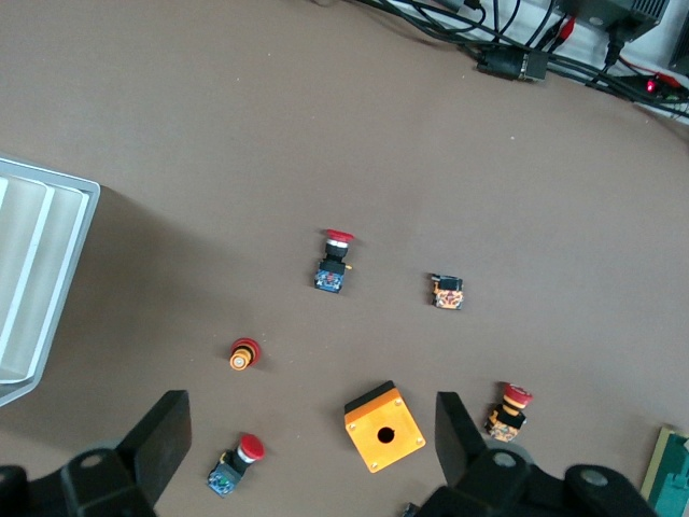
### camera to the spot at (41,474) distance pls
That's 22.1 inches.

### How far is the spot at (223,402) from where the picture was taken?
The camera is 22.3 inches from the spot at (223,402).

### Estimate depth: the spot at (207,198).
Around 21.7 inches.

